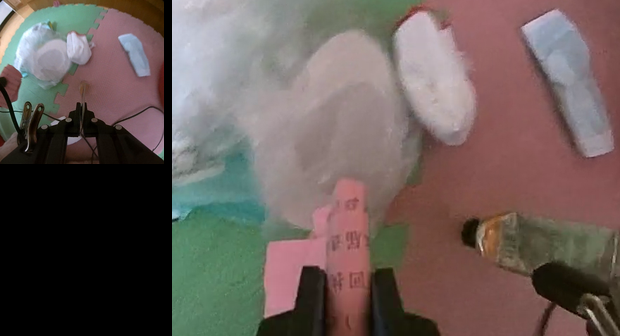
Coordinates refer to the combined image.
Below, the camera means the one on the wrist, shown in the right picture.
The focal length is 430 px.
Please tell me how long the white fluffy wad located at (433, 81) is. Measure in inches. Approximately 3.4 inches.
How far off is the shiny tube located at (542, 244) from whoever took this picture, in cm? Approximately 20.5 centimeters.
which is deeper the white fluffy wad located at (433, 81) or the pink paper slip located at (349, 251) The white fluffy wad.
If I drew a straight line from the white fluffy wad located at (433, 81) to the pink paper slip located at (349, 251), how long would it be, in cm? Approximately 15.9 centimeters.
